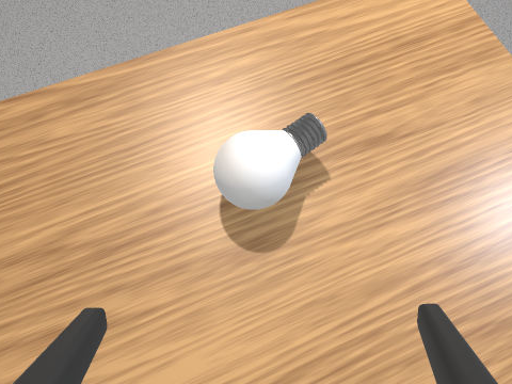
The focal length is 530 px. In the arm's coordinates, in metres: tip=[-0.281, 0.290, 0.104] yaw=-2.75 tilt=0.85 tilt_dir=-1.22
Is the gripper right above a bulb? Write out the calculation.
Bulb: at (265, 162)
Where the gripper would land if lowered straight down: below the picture
Error right in the picture ≈ -0.001 m
Error up in the picture ≈ 0.136 m
Picture right, in the arm's axes = (cos(yaw), sin(yaw)) = (cos(-2.75), sin(-2.75)) = (-0.924, -0.382)
Picture up, in the arm's axes = (-sin(yaw), cos(yaw)) = (0.382, -0.924)
Move = error right × picture right + error up × picture up = -0.001 × (-0.924, -0.382) + 0.136 × (0.382, -0.924) = (0.053, -0.125) m
Target = tip + move = (-0.281, 0.290) + (0.053, -0.125) = (-0.228, 0.165) m
Length of the move = √(0.053² + (-0.125)²) = 0.136 m
Lined up (within 0.02 m)? 0.136 ≥ 0.02, so no
